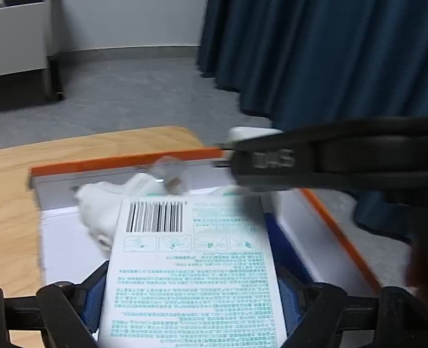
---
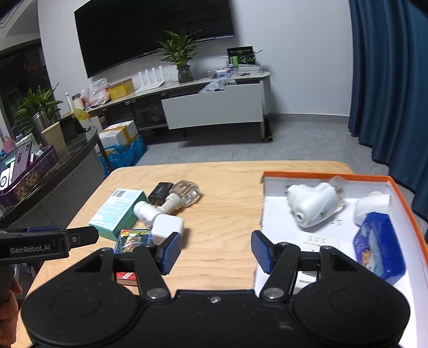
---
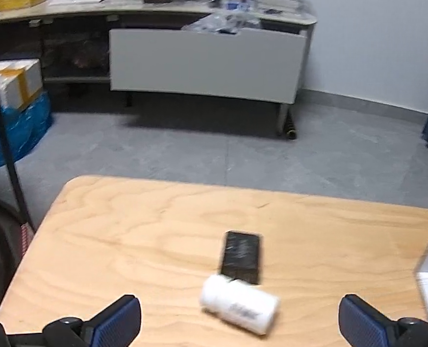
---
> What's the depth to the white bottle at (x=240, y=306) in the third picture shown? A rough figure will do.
244 mm
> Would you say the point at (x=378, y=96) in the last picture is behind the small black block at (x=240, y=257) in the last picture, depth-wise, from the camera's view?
Yes
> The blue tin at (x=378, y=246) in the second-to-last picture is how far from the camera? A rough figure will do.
156 mm
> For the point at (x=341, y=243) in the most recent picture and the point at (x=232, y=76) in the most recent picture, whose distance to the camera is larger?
The point at (x=232, y=76) in the most recent picture
